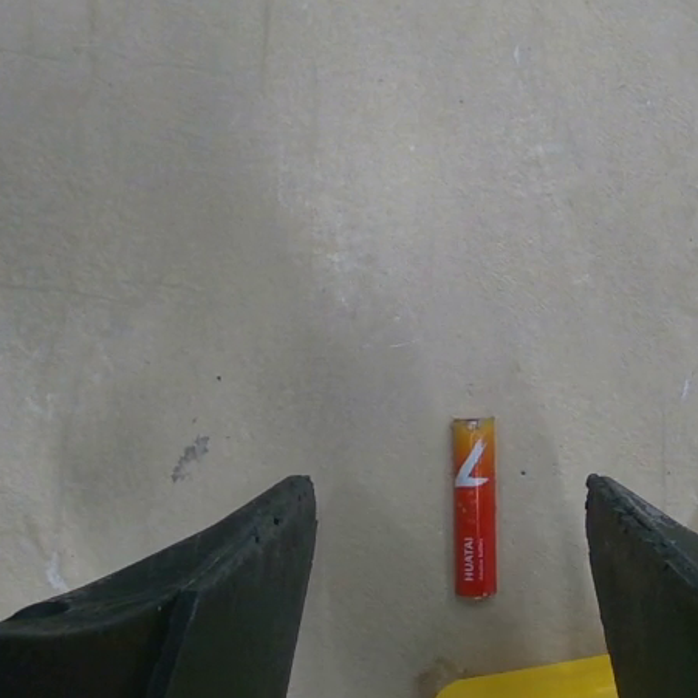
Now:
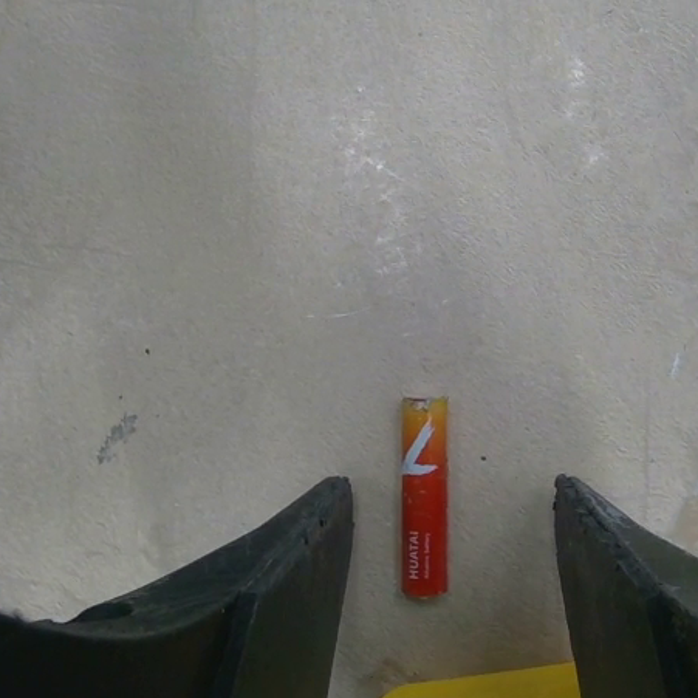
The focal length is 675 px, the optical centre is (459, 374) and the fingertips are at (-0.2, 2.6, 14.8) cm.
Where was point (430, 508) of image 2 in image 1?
[481, 517]
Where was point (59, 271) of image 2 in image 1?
[137, 305]
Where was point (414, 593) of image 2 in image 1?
[468, 595]
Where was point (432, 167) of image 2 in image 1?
[474, 216]
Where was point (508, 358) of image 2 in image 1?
[543, 383]
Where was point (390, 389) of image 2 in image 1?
[441, 411]
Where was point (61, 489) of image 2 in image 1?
[137, 507]
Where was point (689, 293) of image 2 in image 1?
[695, 326]
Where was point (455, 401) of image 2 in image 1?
[498, 422]
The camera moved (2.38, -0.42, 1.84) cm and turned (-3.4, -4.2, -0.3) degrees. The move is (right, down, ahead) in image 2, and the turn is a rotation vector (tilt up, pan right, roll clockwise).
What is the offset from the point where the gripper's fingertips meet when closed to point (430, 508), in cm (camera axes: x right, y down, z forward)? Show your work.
Match in image 1: (481, 517)
Lens distortion: small
With the camera's turn undone = (481, 517) rotated by (3.4, 4.2, 0.3) degrees = (530, 476)
Disparity in x = 530 - 430 = 100 px
Pixels from centre = 530 - 459 = 71 px
Depth = (focal length × move right - pixels from centre × move ahead) / disparity = (675 × 2.38 - 71 × 1.84) / 100 = (1606.5 - 130.64) / 100 = 1475.86 / 100 = 14.8 cm
Right of the camera = (x - centre x) × depth / focal length = (430 - 459) × 14.8 / 675 = -0.6 cm
Down from the camera = (y - centre y) × depth / focal length = (508 - 374) × 14.8 / 675 = 2.9 cm
Offset = (right, down, depth) - fingertips = (-0.6, 2.9, 14.8) - (-0.2, 2.6, 14.8) = (-0.4, 0.3, 0.0) cm
Between the fingers? yes
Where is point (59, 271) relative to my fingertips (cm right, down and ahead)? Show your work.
Match in image 1: (137, 305)
Lens distortion: small
With the camera's turn undone = (137, 305) rotated by (3.4, 4.2, 0.3) degrees = (194, 266)
Disparity in x = 194 - 59 = 135 px
Pixels from centre = 194 - 459 = -265 px
Depth = (focal length × move right - pixels from centre × move ahead) / disparity = (675 × 2.38 - (-265) × 1.84) / 135 = (1606.5 - (-487.6)) / 135 = 2094.1 / 135 = 15.5 cm
Right of the camera ≈ -9.3 cm
Down from the camera ≈ -2.4 cm
Offset = (right, down, depth) - fingertips = (-9.3, -2.4, 15.5) - (-0.2, 2.6, 14.8) = (-9.1, -5.0, 0.7) cm
Between the fingers? no
